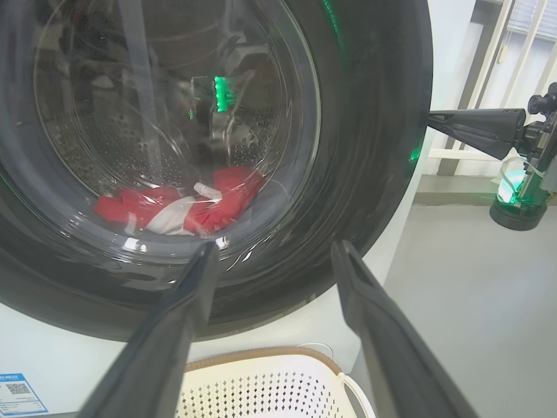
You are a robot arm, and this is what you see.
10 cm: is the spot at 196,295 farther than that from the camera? nope
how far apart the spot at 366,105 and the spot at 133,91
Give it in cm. Roughly 25.4 cm in a straight line.
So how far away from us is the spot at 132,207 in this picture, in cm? I'd say 35.9 cm.
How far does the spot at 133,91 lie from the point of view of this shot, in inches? 12.5 in from the camera.
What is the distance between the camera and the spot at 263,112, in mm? About 334 mm.
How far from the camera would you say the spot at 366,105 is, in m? Depth: 0.259 m.
